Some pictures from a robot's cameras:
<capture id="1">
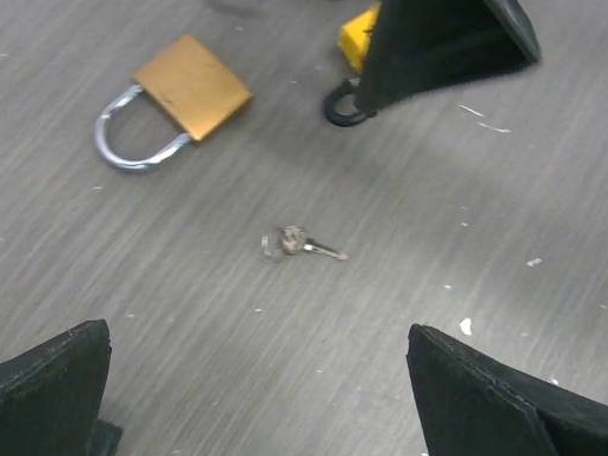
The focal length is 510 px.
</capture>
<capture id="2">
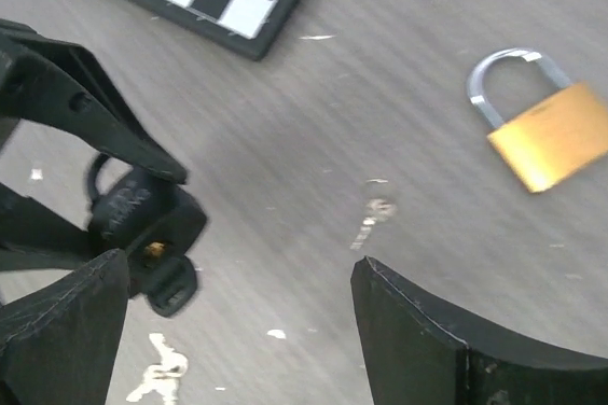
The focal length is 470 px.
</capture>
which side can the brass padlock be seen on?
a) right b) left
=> a
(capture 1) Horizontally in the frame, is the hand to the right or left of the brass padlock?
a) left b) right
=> b
